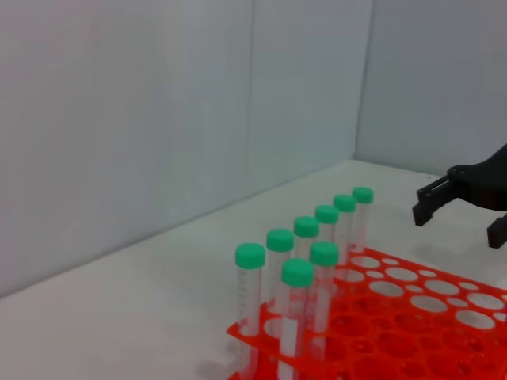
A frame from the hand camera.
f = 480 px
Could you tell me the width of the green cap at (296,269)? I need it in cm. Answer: 1.9 cm
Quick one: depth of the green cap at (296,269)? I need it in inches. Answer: 12.0 in
